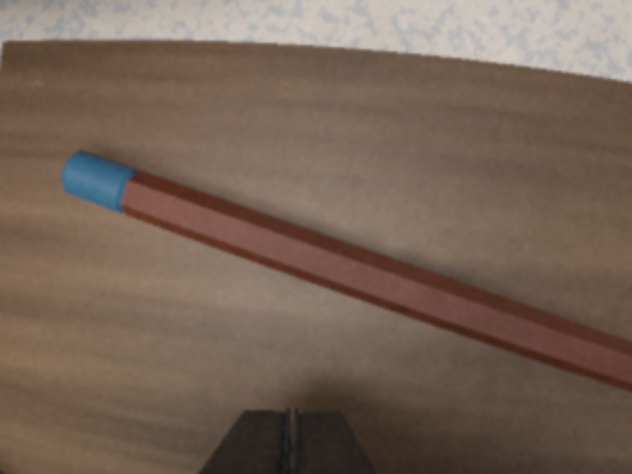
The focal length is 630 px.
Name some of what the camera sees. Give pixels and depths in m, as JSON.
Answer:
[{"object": "pencil", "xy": [393, 285], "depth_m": 0.096}]

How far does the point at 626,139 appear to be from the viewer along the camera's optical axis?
3.83 inches

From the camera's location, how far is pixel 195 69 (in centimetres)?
10.7

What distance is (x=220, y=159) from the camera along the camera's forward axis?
0.11 m

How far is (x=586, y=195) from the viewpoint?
0.324 feet

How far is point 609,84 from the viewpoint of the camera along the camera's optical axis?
0.10 meters

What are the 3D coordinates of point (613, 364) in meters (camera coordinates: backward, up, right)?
(-0.092, -0.021, 0.048)

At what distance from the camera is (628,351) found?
9.3 cm

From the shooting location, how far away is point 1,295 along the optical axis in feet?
0.37

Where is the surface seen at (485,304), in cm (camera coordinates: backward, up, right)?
(-9.5, -1.0, 2.6)

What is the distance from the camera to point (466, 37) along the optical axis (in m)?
0.10
